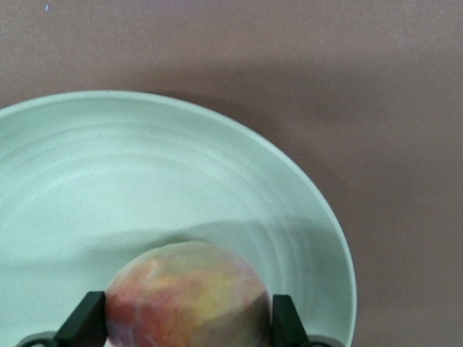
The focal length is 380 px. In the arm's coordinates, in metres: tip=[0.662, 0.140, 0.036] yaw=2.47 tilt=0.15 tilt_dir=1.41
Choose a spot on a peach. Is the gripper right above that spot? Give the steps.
Peach: at (189, 312)
Where the gripper would land: (191, 308)
Error right in the image ~ -0.001 m
Error up in the image ~ 0.016 m
Image right, in the arm's axes = (cos(yaw), sin(yaw)) = (cos(2.47), sin(2.47)) = (-0.783, 0.622)
Image up, in the arm's axes = (-sin(yaw), cos(yaw)) = (-0.622, -0.783)
Move = error right * image right + error up * image up = -0.001 * (-0.783, 0.622) + 0.016 * (-0.622, -0.783) = (-0.009, -0.013) m
Target = tip + move = (0.662, 0.140) + (-0.009, -0.013) = (0.653, 0.127) m
Length of the move = sqrt((-0.009)**2 + (-0.013)**2) = 0.016 m
Lined up (within 0.02 m)? 0.016 < 0.02, so yes
